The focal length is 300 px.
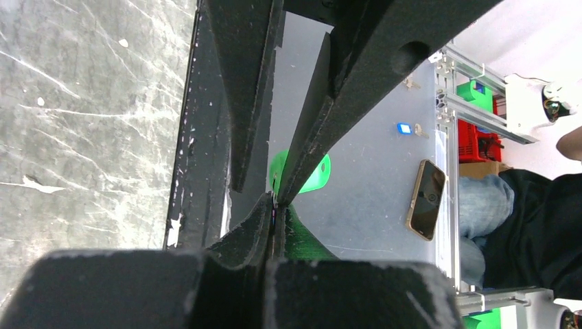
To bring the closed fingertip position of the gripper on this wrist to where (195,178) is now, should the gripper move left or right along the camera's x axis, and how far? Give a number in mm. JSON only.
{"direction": "left", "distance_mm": 109}

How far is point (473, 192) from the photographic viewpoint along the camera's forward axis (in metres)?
0.817

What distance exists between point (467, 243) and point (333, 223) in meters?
0.595

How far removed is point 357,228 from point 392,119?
0.219m

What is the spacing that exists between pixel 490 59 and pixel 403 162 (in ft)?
4.349

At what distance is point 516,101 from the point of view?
2.441ft

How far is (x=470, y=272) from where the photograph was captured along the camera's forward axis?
821 mm

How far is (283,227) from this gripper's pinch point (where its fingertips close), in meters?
0.050

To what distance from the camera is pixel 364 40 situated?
6.8cm

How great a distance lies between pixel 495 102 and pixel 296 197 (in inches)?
27.30

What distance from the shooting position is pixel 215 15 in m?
0.067

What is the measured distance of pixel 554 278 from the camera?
2.528 feet

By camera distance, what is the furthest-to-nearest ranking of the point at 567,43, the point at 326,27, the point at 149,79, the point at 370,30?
the point at 567,43
the point at 326,27
the point at 149,79
the point at 370,30

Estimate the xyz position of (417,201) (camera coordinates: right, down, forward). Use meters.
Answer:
(0.239, 0.067, 0.553)

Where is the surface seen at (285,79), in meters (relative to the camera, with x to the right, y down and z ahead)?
(-0.006, -0.130, 0.441)

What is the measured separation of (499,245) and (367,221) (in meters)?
0.589

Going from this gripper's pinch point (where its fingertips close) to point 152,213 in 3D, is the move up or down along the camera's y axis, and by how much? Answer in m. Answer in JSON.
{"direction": "down", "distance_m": 0.036}

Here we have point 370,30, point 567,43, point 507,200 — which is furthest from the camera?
point 567,43

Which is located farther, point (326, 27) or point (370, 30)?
point (326, 27)

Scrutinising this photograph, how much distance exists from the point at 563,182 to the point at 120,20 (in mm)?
1126

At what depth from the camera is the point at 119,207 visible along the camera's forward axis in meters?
0.318

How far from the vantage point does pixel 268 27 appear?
69mm

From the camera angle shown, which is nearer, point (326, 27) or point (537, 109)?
point (326, 27)

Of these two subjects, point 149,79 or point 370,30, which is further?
point 149,79

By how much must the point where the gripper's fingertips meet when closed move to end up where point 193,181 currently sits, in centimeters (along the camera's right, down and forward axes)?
(-11.2, 0.2, 21.0)

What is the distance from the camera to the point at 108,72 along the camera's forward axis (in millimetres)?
327

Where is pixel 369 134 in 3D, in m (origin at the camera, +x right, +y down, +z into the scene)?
(0.139, -0.056, 0.519)
